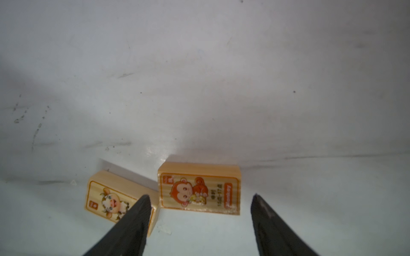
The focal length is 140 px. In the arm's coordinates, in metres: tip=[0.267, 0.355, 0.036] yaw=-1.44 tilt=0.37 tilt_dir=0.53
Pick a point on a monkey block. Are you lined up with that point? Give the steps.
Monkey block: pixel (200, 188)
Where the gripper would land: (200, 193)
Error right in the image ≈ 0.000 m
Error up in the image ≈ 0.004 m
Image right, in the arm's axes = (cos(yaw), sin(yaw)) = (cos(-1.44), sin(-1.44)) = (0.130, -0.991)
Image up, in the arm's axes = (-sin(yaw), cos(yaw)) = (0.991, 0.130)
Move = error right * image right + error up * image up = 0.000 * (0.130, -0.991) + 0.004 * (0.991, 0.130) = (0.004, 0.001) m
Goal = tip + move = (0.267, 0.355) + (0.004, 0.001) = (0.271, 0.356) m
Distance to move = sqrt(0.004^2 + 0.001^2) = 0.004 m
Lined up (within 0.02 m)? 0.004 < 0.02, so yes
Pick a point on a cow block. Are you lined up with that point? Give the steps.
Cow block: pixel (111, 199)
Where the gripper would land: (200, 193)
Error right in the image ≈ -0.072 m
Error up in the image ≈ -0.011 m
Image right, in the arm's axes = (cos(yaw), sin(yaw)) = (cos(-1.44), sin(-1.44)) = (0.130, -0.991)
Image up, in the arm's axes = (-sin(yaw), cos(yaw)) = (0.991, 0.130)
Move = error right * image right + error up * image up = -0.072 * (0.130, -0.991) + (-0.011) * (0.991, 0.130) = (-0.020, 0.070) m
Goal = tip + move = (0.267, 0.355) + (-0.020, 0.070) = (0.247, 0.425) m
Distance to move = sqrt((-0.020)^2 + 0.070^2) = 0.073 m
Lined up (within 0.02 m)? 0.073 >= 0.02, so no
